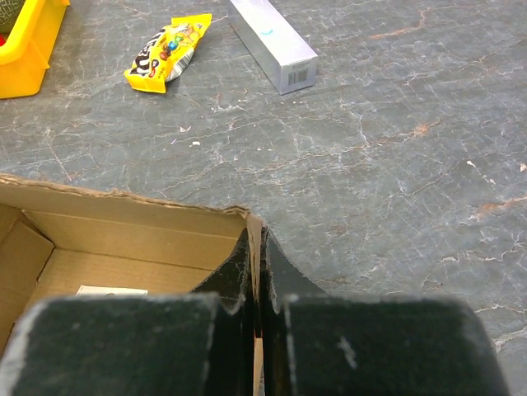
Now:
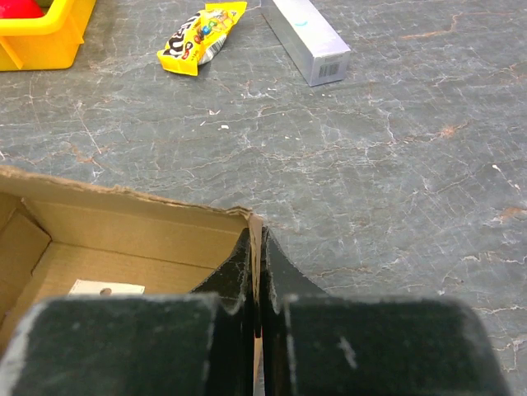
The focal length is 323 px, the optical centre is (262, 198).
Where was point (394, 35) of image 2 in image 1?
[364, 36]
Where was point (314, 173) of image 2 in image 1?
[288, 184]
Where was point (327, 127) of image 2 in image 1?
[299, 135]
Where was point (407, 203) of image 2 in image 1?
[383, 207]
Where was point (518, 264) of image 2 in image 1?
[497, 261]
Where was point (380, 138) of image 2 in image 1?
[353, 142]
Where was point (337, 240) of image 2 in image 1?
[313, 252]
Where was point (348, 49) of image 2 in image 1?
[315, 54]
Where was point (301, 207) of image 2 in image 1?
[276, 220]
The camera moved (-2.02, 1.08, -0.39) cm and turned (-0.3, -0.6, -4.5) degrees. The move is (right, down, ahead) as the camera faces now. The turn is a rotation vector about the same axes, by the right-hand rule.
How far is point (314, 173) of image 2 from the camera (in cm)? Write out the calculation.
Same point in image 1: (288, 184)
Lens distortion: small
With the camera's turn undone = (288, 184) rotated by (0.3, 0.6, 4.5) degrees = (292, 185)
Parallax in x = 292 − 314 = -22 px
Pixels from centre = 292 − 262 = 30 px
Depth = (focal length × move right − pixels from centre × move ahead) / parallax = (323 × (-2.02) − 30 × (-0.39)) / (-22) = (-652.46 − (-11.7)) / (-22) = -640.76 / (-22) = 29.1 cm
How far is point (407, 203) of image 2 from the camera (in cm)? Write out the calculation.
Same point in image 1: (383, 207)
Lens distortion: small
With the camera's turn undone = (383, 207) rotated by (0.3, 0.6, 4.5) degrees = (386, 215)
Parallax in x = 386 − 407 = -21 px
Pixels from centre = 386 − 262 = 124 px
Depth = (focal length × move right − pixels from centre × move ahead) / parallax = (323 × (-2.02) − 124 × (-0.39)) / (-21) = (-652.46 − (-48.36)) / (-21) = -604.1 / (-21) = 28.8 cm
